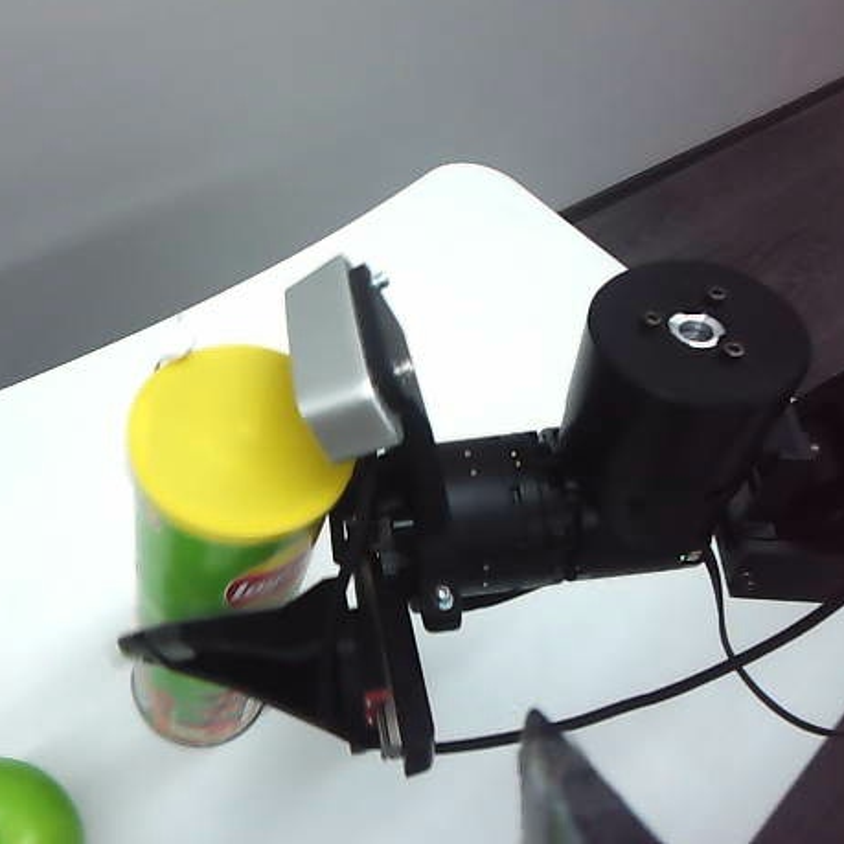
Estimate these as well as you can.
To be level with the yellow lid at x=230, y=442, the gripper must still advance 144 millimetres.
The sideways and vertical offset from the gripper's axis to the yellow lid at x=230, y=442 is 19 millimetres left and 49 millimetres down.
